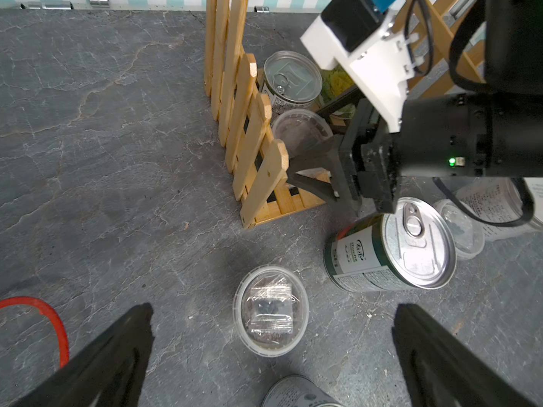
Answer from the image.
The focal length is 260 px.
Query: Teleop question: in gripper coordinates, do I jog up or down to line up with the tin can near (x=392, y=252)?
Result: Down.
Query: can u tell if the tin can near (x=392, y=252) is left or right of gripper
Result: Right.
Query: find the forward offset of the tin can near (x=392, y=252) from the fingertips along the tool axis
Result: 10.3 cm.
